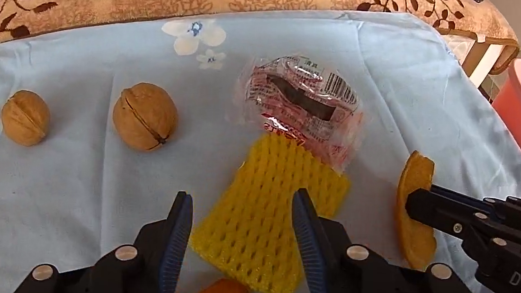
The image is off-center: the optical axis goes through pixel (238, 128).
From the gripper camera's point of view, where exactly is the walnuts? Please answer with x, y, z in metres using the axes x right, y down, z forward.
(-0.049, -0.003, 0.142)
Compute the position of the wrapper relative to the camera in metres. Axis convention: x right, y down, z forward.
(0.037, -0.008, 0.173)
